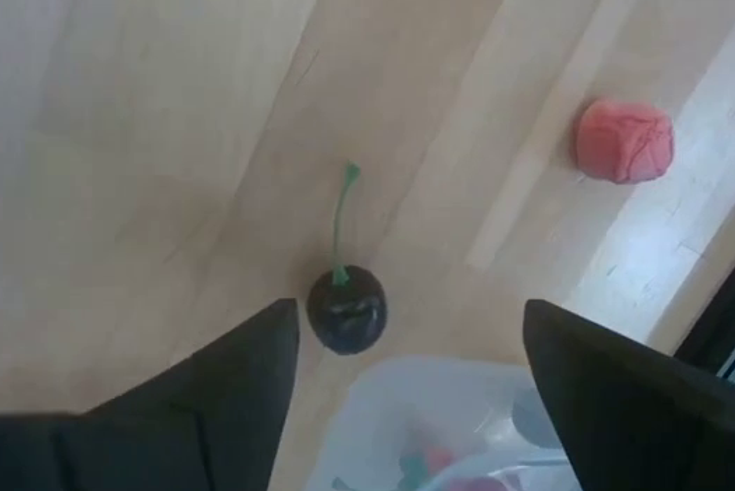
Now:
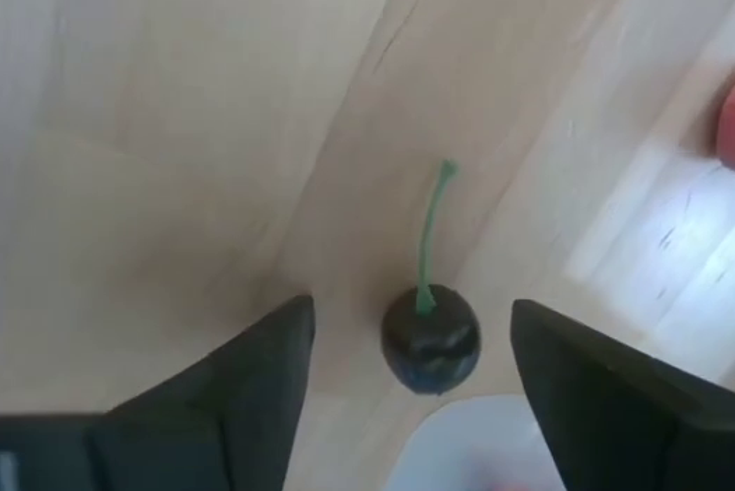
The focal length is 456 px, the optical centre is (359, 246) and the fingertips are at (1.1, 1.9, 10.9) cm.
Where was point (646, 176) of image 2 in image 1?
[526, 183]
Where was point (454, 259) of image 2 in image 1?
[368, 246]
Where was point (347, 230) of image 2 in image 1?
[277, 219]
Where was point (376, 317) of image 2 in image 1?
[305, 292]
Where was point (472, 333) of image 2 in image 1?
[383, 303]
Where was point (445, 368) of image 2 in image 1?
[357, 328]
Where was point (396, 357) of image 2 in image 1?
[319, 324]
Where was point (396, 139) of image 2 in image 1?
[314, 149]
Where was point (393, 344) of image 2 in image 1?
[316, 313]
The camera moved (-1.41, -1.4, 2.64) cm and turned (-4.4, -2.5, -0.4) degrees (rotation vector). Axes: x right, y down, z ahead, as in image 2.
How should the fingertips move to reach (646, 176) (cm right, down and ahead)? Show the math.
Same point in image 1: (526, 183)
Lens distortion: small
Corrected for the turn = (526, 183) rotated by (4.4, 2.5, 0.4) degrees = (552, 147)
Parallax in x = 552 − 646 = -94 px
Pixels from centre = 552 − 359 = 193 px
Depth = (focal length × move right − pixels from centre × move ahead) ÷ parallax = (456 × (-1.41) − 193 × 2.64) ÷ (-94) = (-642.96 − 509.52) ÷ (-94) = -1152.48 ÷ (-94) = 12.3 cm
Right of the camera = (x − centre x) × depth ÷ focal length = (646 − 359) × 12.3 ÷ 456 = 7.7 cm
Down from the camera = (y − centre y) × depth ÷ focal length = (176 − 246) × 12.3 ÷ 456 = -1.9 cm
From the fingertips = (right, down, depth) − fingertips = (7.7, -1.9, 12.3) − (1.1, 1.9, 10.9) = (6.6, -3.8, 1.4) cm
Between the fingers? no
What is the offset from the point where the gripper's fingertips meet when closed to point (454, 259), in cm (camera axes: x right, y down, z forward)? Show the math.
Same point in image 1: (368, 246)
Lens distortion: small
Corrected for the turn = (368, 246) rotated by (4.4, 2.5, 0.4) degrees = (388, 211)
Parallax in x = 388 − 454 = -66 px
Pixels from centre = 388 − 359 = 29 px
Depth = (focal length × move right − pixels from centre × move ahead) ÷ parallax = (456 × (-1.41) − 29 × 2.64) ÷ (-66) = (-642.96 − 76.56) ÷ (-66) = -719.52 ÷ (-66) = 10.9 cm
Right of the camera = (x − centre x) × depth ÷ focal length = (454 − 359) × 10.9 ÷ 456 = 2.3 cm
Down from the camera = (y − centre y) × depth ÷ focal length = (259 − 246) × 10.9 ÷ 456 = 0.3 cm
From the fingertips = (right, down, depth) − fingertips = (2.3, 0.3, 10.9) − (1.1, 1.9, 10.9) = (1.2, -1.6, 0.0) cm
Between the fingers? maybe
